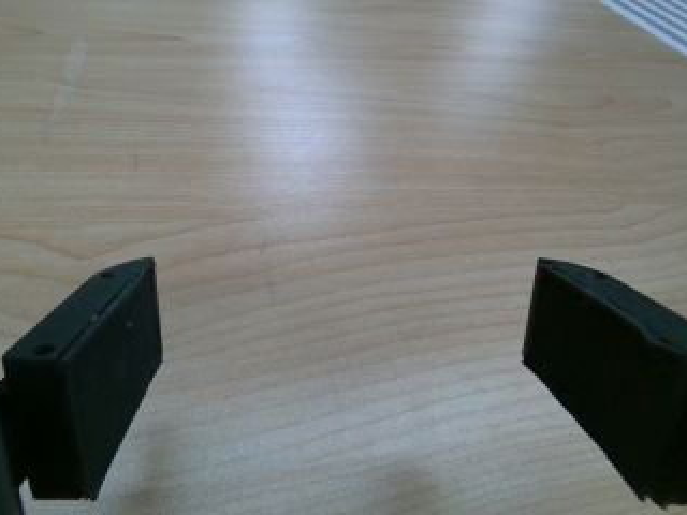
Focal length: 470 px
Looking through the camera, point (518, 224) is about 0.193 m away.
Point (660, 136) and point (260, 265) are 0.243 m apart.
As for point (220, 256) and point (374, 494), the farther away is point (220, 256).
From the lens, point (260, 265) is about 0.153 m away.
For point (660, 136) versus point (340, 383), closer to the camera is point (340, 383).
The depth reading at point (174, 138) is 0.189 m.
